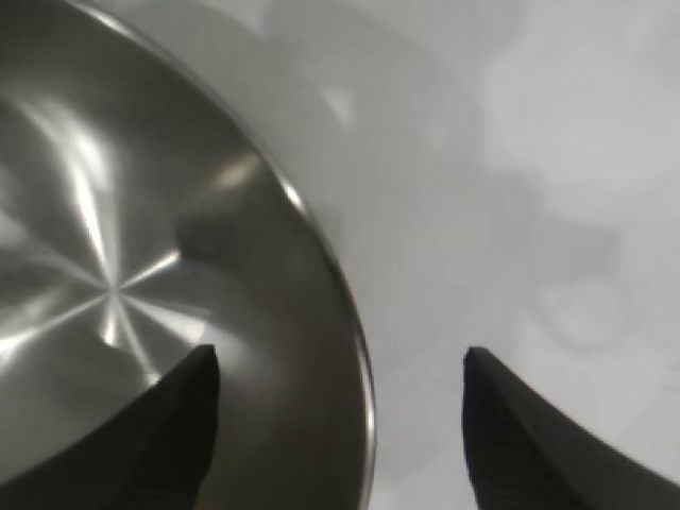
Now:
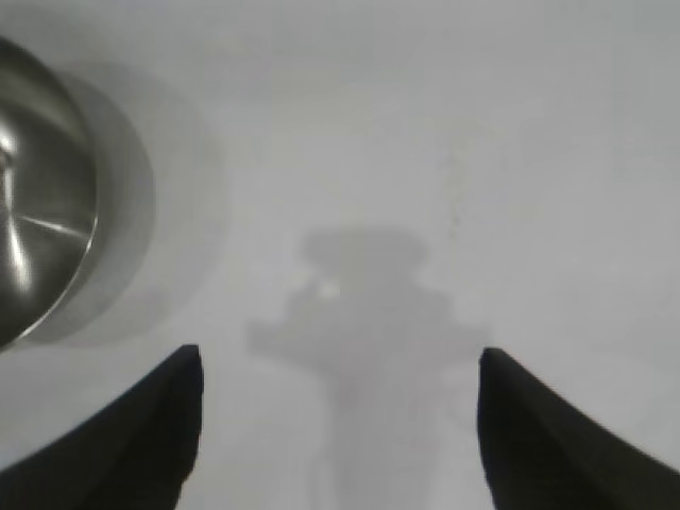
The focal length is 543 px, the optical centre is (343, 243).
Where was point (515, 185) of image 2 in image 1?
out of view
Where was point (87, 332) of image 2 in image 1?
out of view
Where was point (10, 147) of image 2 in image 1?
out of view
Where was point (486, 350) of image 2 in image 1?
on the gripper
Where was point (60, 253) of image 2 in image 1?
out of view
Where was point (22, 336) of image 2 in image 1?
out of view
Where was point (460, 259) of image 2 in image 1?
out of view
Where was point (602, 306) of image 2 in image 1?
out of view
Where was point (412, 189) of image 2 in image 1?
[577, 376]
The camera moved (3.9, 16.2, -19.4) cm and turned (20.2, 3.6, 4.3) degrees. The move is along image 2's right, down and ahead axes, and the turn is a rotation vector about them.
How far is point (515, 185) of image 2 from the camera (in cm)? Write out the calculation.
Same point in image 1: out of view, so can't triangulate
Estimated depth ≈ 39.1 cm
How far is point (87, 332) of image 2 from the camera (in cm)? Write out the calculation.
Same point in image 1: out of view, so can't triangulate
Estimated depth ≈ 39.2 cm
